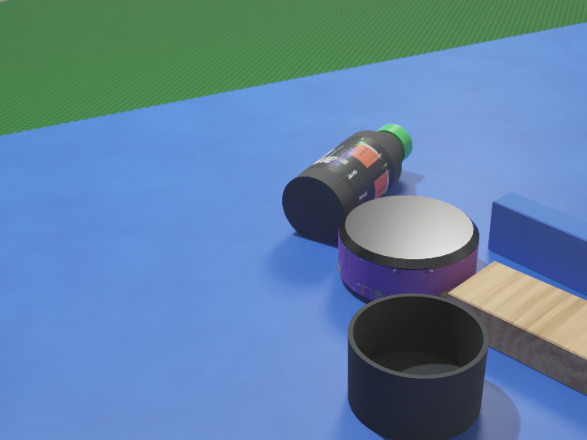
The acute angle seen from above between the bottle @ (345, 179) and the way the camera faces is 33 degrees.
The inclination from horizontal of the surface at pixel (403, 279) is 90 degrees.
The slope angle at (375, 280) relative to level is 90 degrees.
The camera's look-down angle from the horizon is 30 degrees.
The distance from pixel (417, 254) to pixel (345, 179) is 0.090 m.
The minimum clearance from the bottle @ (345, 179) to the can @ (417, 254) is 0.004 m.
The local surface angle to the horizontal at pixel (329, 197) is 90 degrees.
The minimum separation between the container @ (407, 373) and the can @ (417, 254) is 0.038 m.
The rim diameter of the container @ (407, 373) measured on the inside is 0.063 m.
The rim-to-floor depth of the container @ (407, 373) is 0.036 m.
